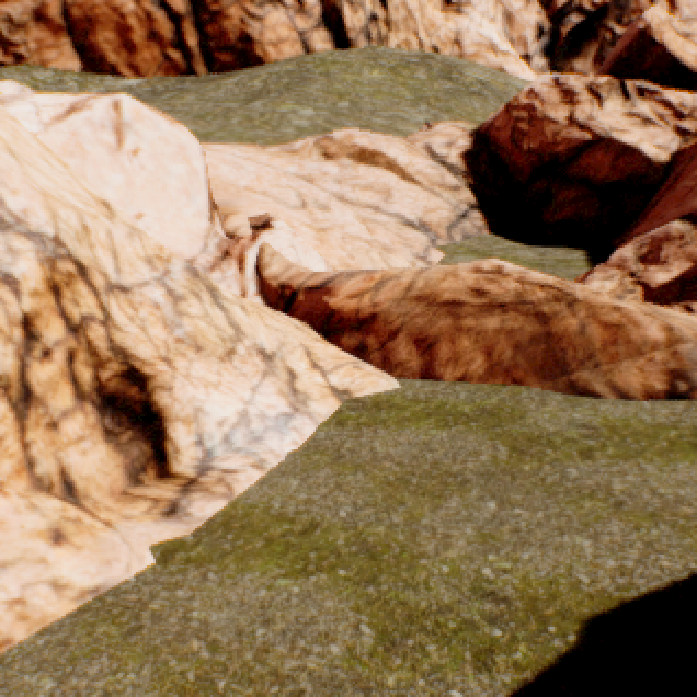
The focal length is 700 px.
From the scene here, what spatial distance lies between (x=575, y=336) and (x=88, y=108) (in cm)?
893

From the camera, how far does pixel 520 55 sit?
5731 cm

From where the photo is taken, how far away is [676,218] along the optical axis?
13473 millimetres

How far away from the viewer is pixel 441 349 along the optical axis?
995 cm

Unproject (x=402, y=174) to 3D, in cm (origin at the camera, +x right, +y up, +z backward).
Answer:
(155, 492, -1987)

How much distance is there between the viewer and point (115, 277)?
7.59 meters

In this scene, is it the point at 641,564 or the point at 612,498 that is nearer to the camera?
the point at 641,564

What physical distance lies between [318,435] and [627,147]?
13.3m

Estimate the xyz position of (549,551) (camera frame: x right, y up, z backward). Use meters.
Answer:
(1.70, -1.72, -5.86)

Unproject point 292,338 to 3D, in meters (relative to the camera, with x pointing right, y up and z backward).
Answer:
(-0.75, 0.13, -9.58)

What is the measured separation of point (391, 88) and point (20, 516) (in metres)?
32.8

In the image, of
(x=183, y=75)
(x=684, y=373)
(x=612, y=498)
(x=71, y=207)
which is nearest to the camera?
(x=612, y=498)

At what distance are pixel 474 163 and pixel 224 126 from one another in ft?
35.0

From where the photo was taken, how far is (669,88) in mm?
20528

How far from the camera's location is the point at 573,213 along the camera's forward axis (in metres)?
18.7

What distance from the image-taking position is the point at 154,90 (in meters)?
38.2

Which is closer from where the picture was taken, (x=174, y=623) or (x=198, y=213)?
(x=174, y=623)

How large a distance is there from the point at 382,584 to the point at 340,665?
0.92 meters

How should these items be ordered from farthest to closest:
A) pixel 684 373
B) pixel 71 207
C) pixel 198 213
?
1. pixel 198 213
2. pixel 684 373
3. pixel 71 207

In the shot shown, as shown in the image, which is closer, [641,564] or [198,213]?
[641,564]

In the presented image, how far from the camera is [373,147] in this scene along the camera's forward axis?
20232mm

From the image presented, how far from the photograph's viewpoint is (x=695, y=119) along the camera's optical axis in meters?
18.4

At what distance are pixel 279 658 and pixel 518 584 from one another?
1962 millimetres
